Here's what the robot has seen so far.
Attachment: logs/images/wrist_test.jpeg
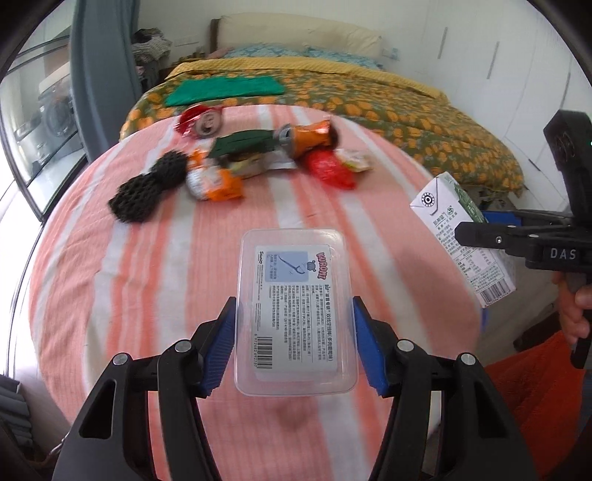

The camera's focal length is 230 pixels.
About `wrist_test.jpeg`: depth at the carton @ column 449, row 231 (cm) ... 15.2
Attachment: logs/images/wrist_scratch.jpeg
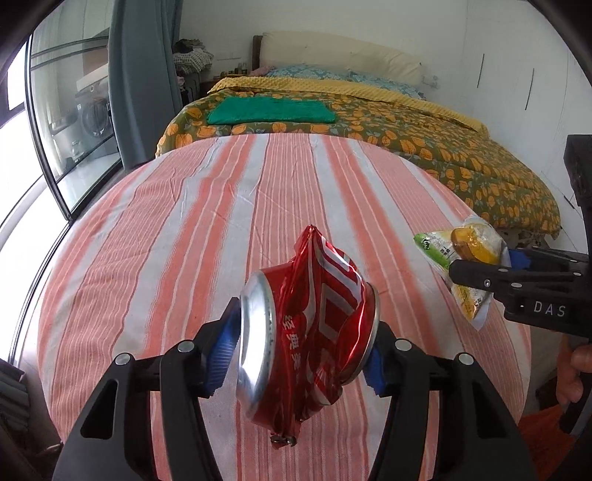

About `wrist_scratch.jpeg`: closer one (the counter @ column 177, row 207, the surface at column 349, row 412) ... surface at column 349, row 412
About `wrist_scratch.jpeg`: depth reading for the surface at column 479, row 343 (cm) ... 15.3
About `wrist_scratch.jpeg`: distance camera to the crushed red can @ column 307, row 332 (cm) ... 8.1
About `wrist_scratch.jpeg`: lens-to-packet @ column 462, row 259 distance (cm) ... 13.5
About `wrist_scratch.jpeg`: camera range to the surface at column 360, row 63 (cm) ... 158.7
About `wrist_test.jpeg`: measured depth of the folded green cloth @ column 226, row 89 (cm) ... 53.7
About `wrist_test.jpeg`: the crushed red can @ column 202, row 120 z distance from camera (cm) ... 32.3
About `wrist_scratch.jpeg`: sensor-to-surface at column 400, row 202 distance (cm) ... 30.2
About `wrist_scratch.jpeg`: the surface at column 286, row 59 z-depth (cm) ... 159.5
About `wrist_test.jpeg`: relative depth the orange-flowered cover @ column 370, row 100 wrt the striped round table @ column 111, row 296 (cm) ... 46.1
